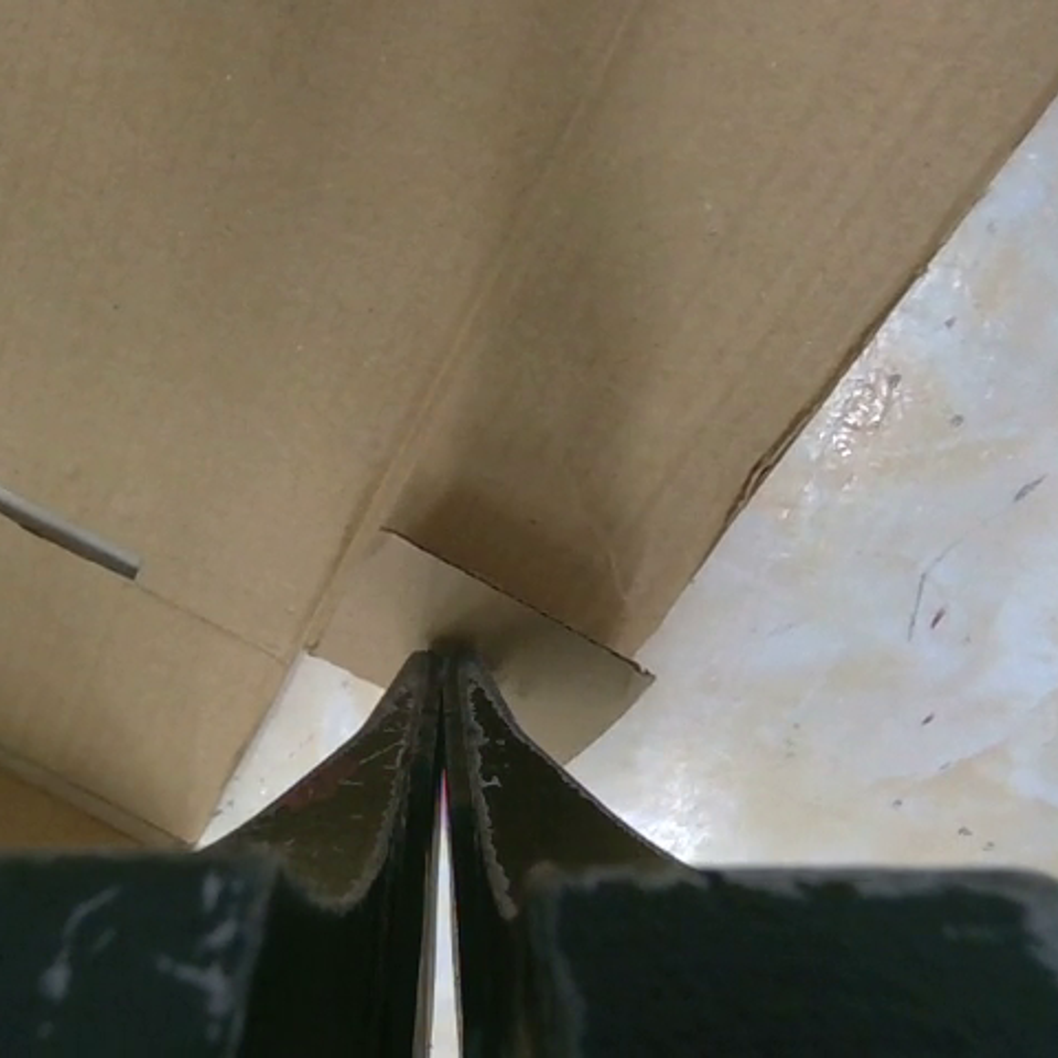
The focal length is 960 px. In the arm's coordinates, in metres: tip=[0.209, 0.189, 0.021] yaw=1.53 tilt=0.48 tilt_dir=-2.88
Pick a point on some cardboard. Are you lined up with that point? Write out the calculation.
Cardboard: at (292, 276)
Where the gripper would land: (453, 639)
Offset right in the image ~ -0.022 m
Offset up in the image ~ 0.058 m
Image right, in the arm's axes = (cos(yaw), sin(yaw)) = (cos(1.53), sin(1.53)) = (0.041, 0.999)
Image up, in the arm's axes = (-sin(yaw), cos(yaw)) = (-0.999, 0.041)
Move = offset right * image right + offset up * image up = -0.022 * (0.041, 0.999) + 0.058 * (-0.999, 0.041) = (-0.059, -0.020) m
Target = tip + move = (0.209, 0.189) + (-0.059, -0.020) = (0.150, 0.169) m
Length of the move = sqrt((-0.059)**2 + (-0.020)**2) = 0.062 m
Lined up (within 0.02 m)? 0.062 >= 0.02, so no
